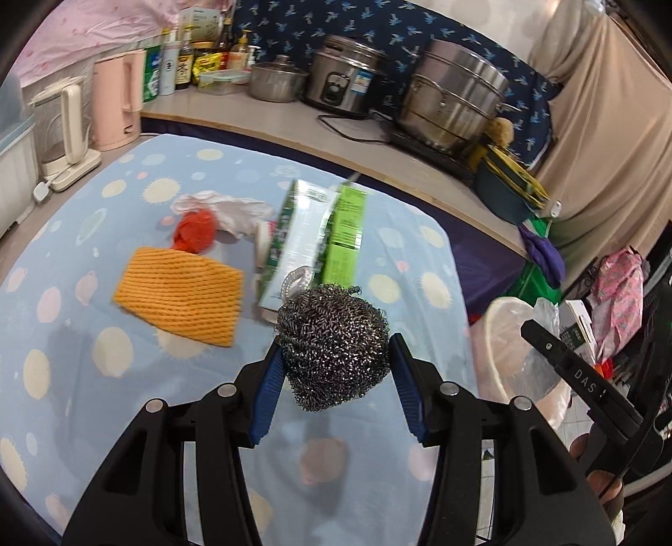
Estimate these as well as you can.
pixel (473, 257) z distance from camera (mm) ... 700
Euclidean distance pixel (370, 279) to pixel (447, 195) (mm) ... 354
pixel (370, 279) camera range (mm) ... 335
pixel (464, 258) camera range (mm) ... 710
